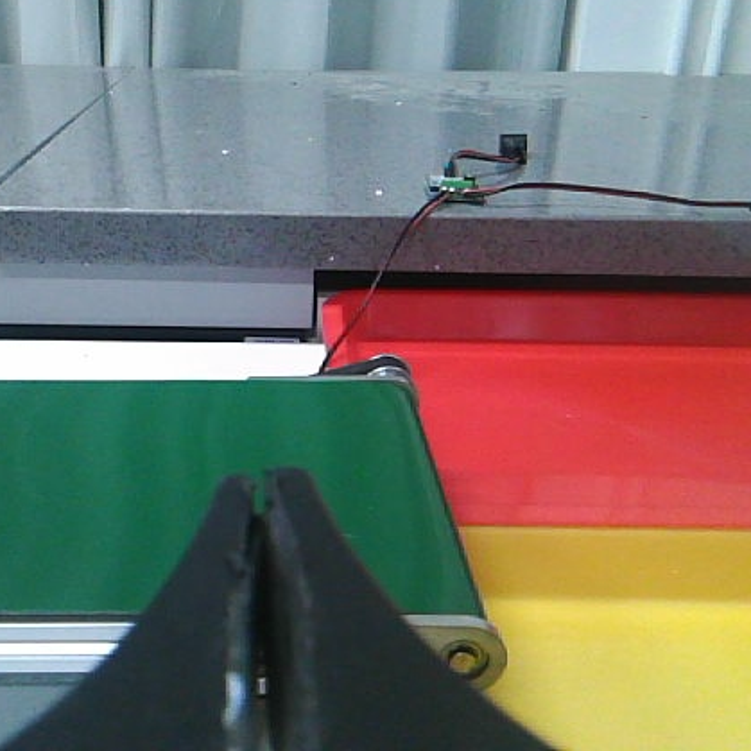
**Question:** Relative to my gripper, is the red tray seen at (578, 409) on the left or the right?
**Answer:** Right, as far as I can tell.

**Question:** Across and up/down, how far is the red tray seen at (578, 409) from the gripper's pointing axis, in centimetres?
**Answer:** Move the gripper 18 centimetres right and 17 centimetres down.

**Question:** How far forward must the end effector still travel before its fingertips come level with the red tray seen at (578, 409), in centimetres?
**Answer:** 37 centimetres.

